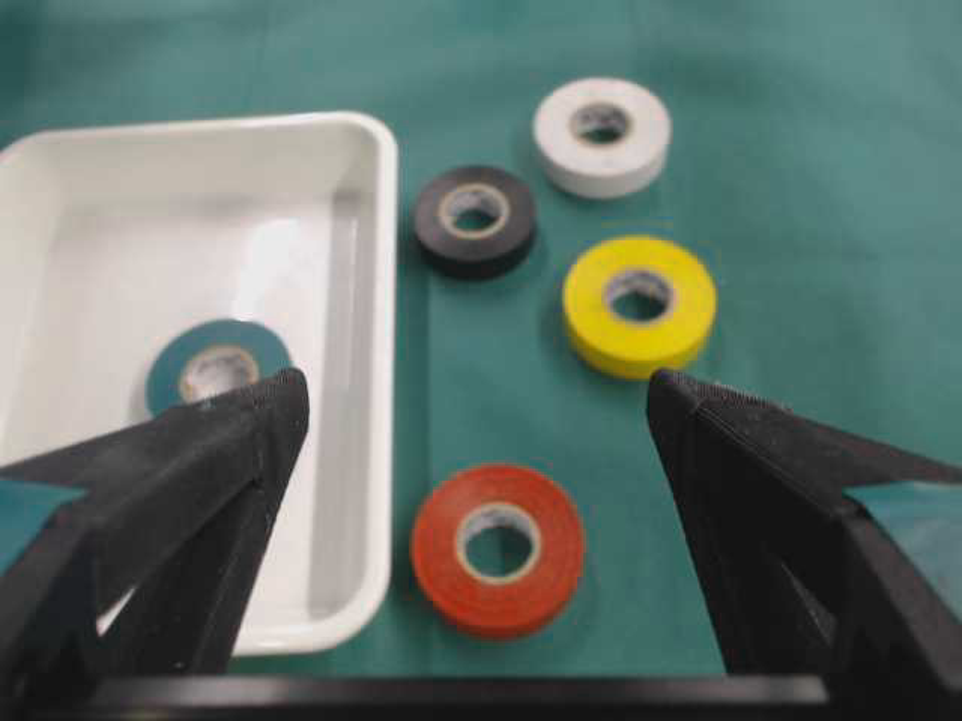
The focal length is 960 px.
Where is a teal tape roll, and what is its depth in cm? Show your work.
Pixel: (221, 356)
Edges: (148, 379), (276, 337)
Apparent size = sqrt((276 - 148)^2 + (379 - 337)^2) = 135 px
Real size ≈ 6.6 cm
Depth = focal length * real size / apparent size = 960 * 6.6 / 135 = 46.9 cm
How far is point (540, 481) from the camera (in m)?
0.431
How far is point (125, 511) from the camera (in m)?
0.099
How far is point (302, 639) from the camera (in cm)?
37.5
